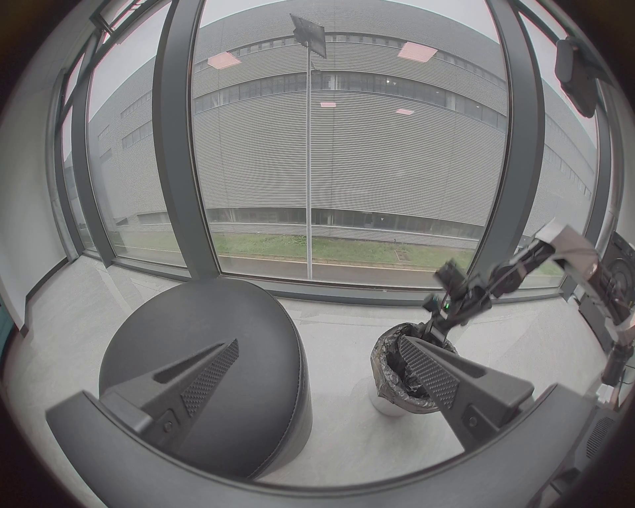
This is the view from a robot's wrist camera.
dist the spot at pixel (x=402, y=168) to the spot at pixel (x=391, y=310) (centimeters)? Leave out the unit.
63.9
Could you check if the spot at pixel (x=438, y=192) is closer to the camera than 120 cm?
yes
What's the camera's distance to the spot at pixel (x=431, y=179) (centimeters)? Leave out the unit.
58.0
